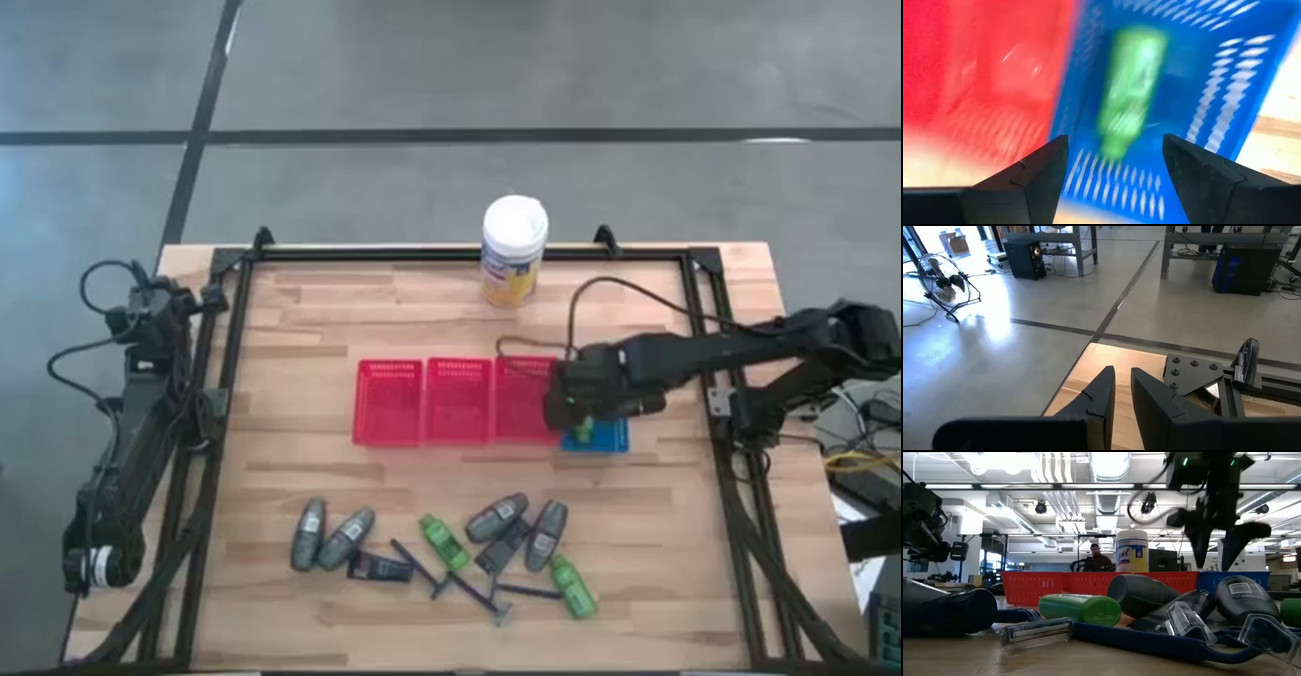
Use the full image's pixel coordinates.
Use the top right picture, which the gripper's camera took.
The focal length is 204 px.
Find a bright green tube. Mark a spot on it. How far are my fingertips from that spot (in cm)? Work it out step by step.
Where the fingertips would meet: at (1120, 145), depth ≈ 10.9 cm
Bright green tube: at (1130, 93), depth ≈ 14.4 cm
Forward = object depth - fingertip depth = 14.4 - 10.9 = 3.5 cm
Right of the fingertips ≈ 1.0 cm
Down from the fingertips ≈ -3.1 cm
Distance = sqrt(forward^2 + right^2 + down^2) = sqrt(3.5^2 + 1.0^2 + (-3.1)^2) = 4.8 cm
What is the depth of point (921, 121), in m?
0.21
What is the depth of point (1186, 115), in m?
0.17
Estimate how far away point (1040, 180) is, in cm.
6.7
